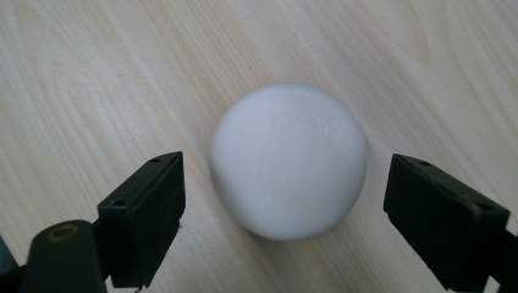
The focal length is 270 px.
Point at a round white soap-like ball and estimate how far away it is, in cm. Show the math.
Location: (288, 160)
Edges: (239, 102), (339, 222)
Apparent span = sqrt((339 - 239)^2 + (222 - 102)^2) = 156 px
Real span ≈ 6.2 cm
Distance = focal length * real span / apparent span = 270 * 6.2 / 156 = 10.7 cm
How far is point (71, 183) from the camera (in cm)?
13.8
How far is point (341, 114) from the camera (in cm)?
10.7
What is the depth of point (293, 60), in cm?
14.3
